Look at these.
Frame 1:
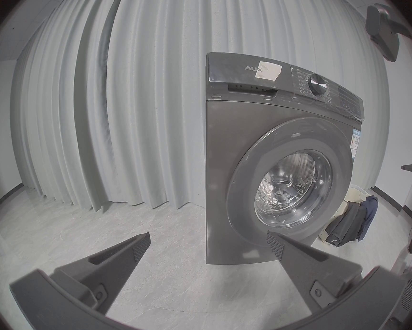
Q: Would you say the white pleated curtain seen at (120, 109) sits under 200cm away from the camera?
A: Yep
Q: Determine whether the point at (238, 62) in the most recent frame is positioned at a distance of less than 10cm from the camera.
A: Nope
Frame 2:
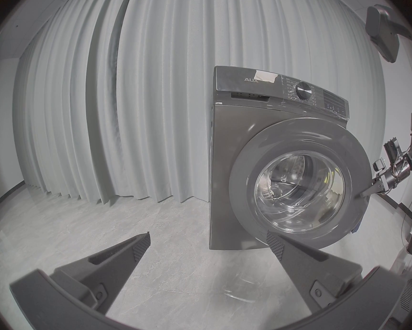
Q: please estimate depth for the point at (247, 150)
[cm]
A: 37.1cm
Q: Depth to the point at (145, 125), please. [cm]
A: 82.4cm
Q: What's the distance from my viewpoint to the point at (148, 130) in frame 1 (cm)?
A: 80.2cm
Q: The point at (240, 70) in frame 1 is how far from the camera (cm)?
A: 23.9cm
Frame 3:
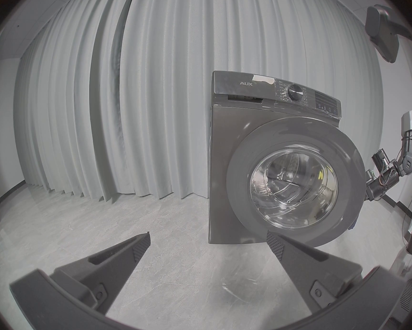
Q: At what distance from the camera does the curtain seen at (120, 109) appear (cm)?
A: 83.6cm
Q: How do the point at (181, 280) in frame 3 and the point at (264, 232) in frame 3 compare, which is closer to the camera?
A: The point at (181, 280) in frame 3
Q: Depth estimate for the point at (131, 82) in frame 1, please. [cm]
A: 66.2cm
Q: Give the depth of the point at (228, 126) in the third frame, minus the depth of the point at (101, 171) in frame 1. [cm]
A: -40.7cm
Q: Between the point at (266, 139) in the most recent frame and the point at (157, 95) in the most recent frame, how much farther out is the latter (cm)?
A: 42.8cm
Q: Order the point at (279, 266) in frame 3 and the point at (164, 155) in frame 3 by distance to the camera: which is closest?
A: The point at (279, 266) in frame 3
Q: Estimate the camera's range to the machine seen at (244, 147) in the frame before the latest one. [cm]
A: 37.0cm
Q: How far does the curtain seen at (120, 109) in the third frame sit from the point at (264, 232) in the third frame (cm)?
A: 132.4cm
